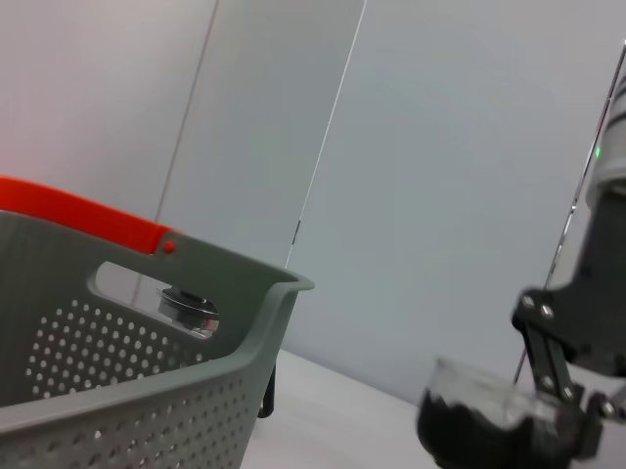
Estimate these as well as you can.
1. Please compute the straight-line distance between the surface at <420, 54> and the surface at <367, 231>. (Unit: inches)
It comes to 10.8 inches.
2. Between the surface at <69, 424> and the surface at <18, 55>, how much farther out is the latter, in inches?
The surface at <18, 55> is farther by 9.7 inches.
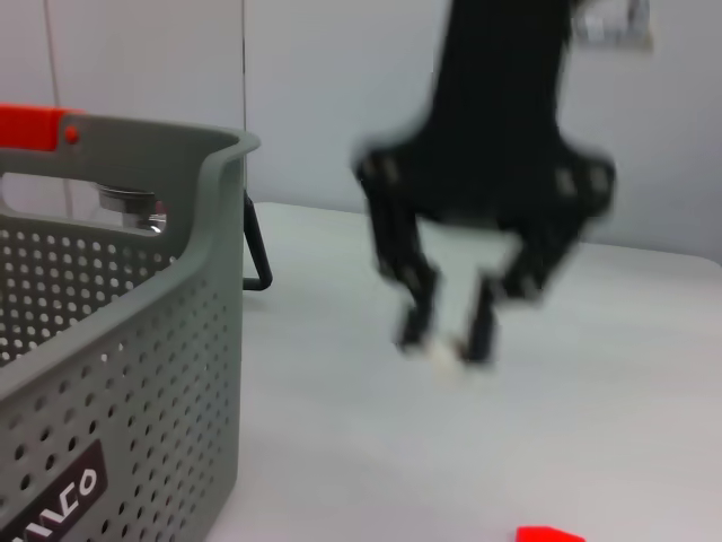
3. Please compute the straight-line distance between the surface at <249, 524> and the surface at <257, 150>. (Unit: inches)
It comes to 25.6 inches.
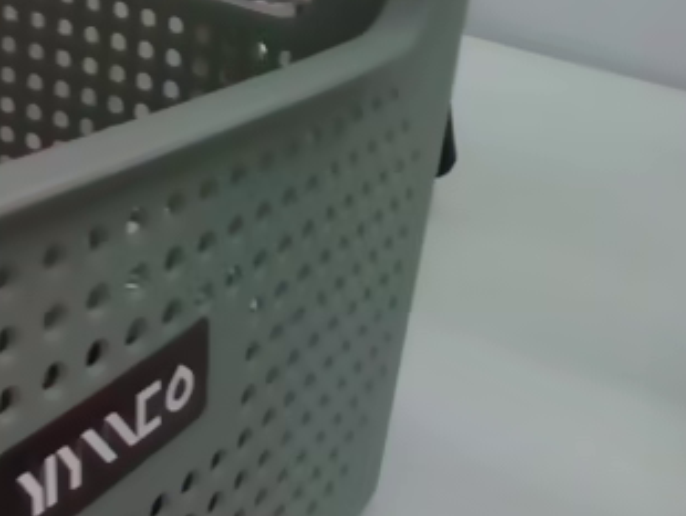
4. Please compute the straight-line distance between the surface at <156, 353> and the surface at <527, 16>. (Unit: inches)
It comes to 28.9 inches.
